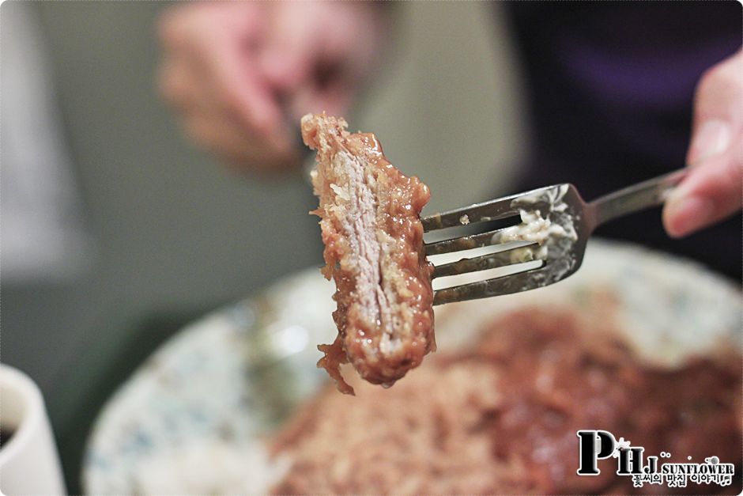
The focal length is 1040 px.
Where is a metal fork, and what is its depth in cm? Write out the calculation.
Pixel: (535, 236)
Opposite edges: (433, 274), (684, 174)
Size in pixels = √((684 - 433)² + (274 - 174)²) = 270 px
Physical size ≈ 5.8 cm
Distance = focal length × physical size / size in pixels = 1040 × 5.8 / 270 = 22.3 cm
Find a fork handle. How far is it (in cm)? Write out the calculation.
Pixel: (635, 198)
Opposite edges: (593, 215), (685, 176)
Size in pixels = √((685 - 593)² + (215 - 176)²) = 100 px
Physical size ≈ 2.4 cm
Distance = focal length × physical size / size in pixels = 1040 × 2.4 / 100 = 25.0 cm
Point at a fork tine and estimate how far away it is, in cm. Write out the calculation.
Pixel: (496, 285)
Opposite edges: (433, 298), (558, 279)
Size in pixels = √((558 - 433)² + (298 - 279)²) = 126 px
Physical size ≈ 2.7 cm
Distance = focal length × physical size / size in pixels = 1040 × 2.7 / 126 = 22.3 cm
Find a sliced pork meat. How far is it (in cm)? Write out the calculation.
Pixel: (371, 255)
Opposite edges: (340, 118), (392, 384)
Size in pixels = √((392 - 340)² + (384 - 118)²) = 271 px
Physical size ≈ 5.6 cm
Distance = focal length × physical size / size in pixels = 1040 × 5.6 / 271 = 21.5 cm
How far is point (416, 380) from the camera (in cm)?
31.3
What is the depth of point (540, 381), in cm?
30.0
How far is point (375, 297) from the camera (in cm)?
21.2
